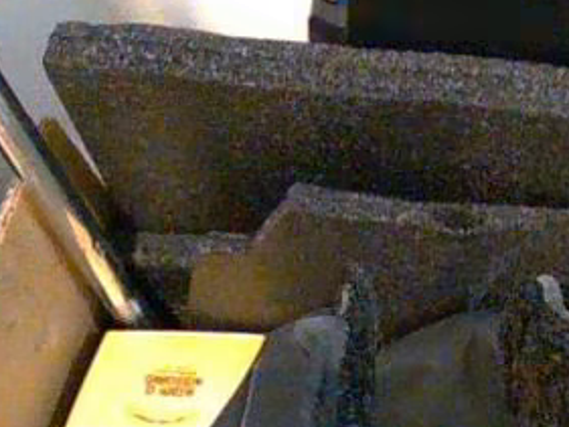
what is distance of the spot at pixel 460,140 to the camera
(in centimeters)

about 30.7 centimeters

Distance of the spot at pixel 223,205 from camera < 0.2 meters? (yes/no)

no

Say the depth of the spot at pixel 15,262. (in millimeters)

about 366 millimeters

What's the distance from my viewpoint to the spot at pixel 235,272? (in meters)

about 0.361 meters

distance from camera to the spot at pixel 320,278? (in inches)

about 13.6 inches

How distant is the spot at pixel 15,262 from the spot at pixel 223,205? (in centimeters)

about 9.4 centimeters

